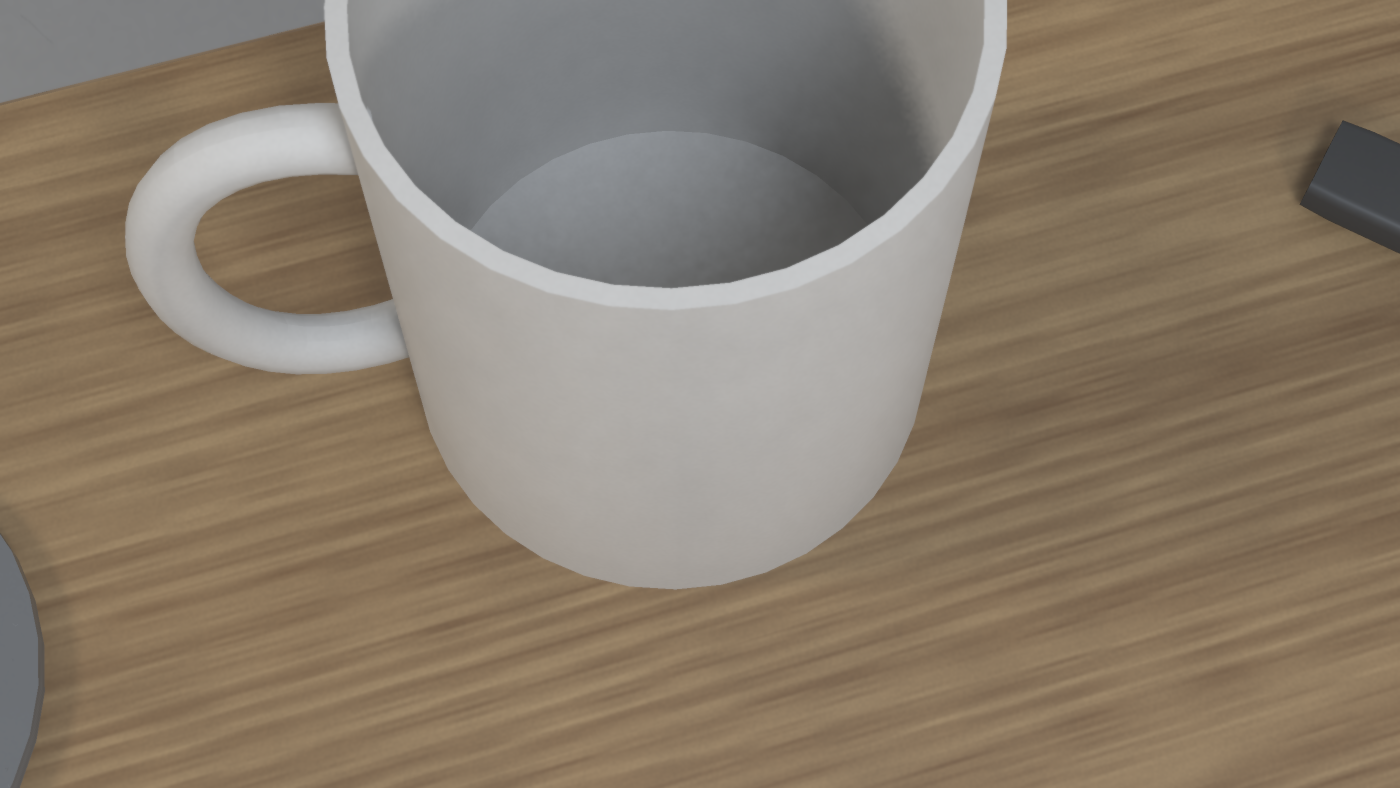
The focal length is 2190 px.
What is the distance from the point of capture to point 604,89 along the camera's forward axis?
0.388 m

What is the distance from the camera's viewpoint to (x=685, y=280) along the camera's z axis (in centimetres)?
39.3

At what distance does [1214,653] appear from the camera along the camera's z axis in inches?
14.56

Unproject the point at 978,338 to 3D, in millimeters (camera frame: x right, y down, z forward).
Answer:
(50, -10, 393)

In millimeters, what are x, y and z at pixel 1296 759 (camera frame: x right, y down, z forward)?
(99, 60, 363)

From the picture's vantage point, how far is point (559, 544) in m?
0.365

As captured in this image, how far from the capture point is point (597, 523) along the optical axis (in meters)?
0.348

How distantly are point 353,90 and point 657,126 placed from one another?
0.408ft

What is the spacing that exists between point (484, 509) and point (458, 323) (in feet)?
0.269

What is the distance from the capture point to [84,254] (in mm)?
398

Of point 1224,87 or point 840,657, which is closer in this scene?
point 840,657

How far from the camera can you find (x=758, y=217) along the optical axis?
0.398 m

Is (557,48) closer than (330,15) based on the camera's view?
No

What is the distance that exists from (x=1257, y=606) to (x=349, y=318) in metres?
0.161

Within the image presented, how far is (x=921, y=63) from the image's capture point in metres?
0.336

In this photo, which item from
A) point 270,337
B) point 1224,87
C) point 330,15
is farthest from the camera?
point 1224,87

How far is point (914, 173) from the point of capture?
0.360 meters

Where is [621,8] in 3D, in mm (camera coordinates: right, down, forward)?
(-13, -64, 366)

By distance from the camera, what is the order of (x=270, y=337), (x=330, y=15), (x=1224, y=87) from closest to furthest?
(x=330, y=15)
(x=270, y=337)
(x=1224, y=87)

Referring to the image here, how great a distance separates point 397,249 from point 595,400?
0.034 meters

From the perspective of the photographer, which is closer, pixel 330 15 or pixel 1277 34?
pixel 330 15

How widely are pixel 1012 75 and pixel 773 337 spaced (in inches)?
5.82

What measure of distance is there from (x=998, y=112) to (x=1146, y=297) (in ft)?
0.150
